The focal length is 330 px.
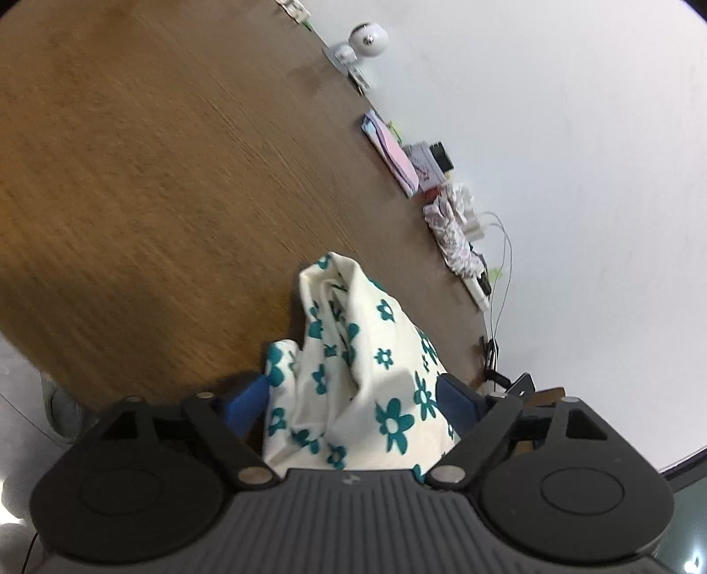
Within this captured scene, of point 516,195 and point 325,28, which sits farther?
point 516,195

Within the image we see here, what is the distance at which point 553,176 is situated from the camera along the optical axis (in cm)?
72.1

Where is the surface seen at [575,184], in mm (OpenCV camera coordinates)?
(619, -310, 716)

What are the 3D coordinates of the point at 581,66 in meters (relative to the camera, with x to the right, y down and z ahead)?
(0.557, -0.559, 0.495)

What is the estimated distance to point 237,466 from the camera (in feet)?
0.206

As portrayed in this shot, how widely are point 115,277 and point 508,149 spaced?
85.9 cm

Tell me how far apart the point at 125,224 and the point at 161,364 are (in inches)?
2.52

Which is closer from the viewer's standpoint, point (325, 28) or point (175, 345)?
point (175, 345)

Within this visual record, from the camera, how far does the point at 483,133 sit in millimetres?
695

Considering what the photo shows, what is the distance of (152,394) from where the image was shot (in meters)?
0.108

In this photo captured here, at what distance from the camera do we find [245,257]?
18.0 cm

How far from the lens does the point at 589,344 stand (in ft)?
3.638

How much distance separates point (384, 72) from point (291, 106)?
18.87 inches

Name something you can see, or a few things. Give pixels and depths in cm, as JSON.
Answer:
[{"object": "brown wooden table", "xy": [155, 198], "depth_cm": 13.6}, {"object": "crumpled patterned cloth", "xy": [450, 229], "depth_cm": 61.9}, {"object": "white round lamp", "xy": [370, 39], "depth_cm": 50.1}]

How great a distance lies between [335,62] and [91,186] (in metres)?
0.619

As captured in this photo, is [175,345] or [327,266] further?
[327,266]

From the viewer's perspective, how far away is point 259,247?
193mm

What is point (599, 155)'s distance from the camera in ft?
2.089
